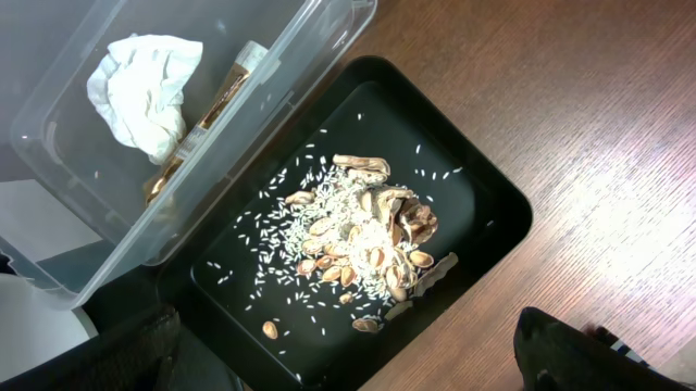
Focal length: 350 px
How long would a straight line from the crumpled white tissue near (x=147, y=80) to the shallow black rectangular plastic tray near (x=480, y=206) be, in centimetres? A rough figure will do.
~29 cm

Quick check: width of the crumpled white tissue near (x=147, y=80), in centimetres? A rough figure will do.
I'd put it at 8 cm.

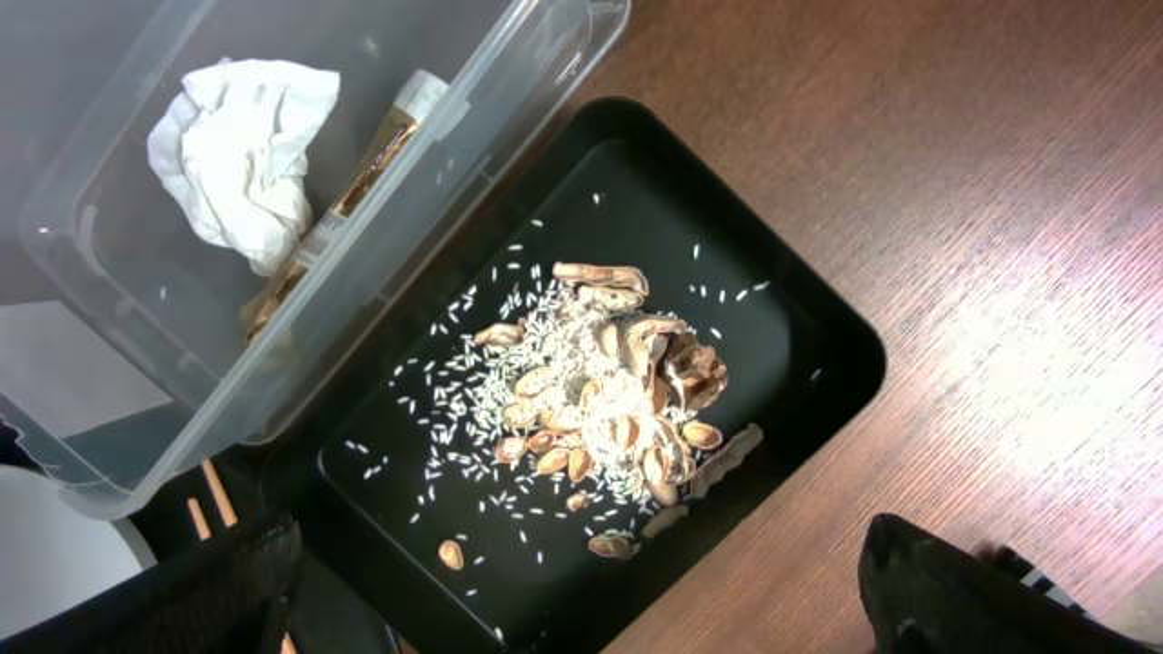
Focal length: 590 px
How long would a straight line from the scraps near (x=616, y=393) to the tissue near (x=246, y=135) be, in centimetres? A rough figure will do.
~22 cm

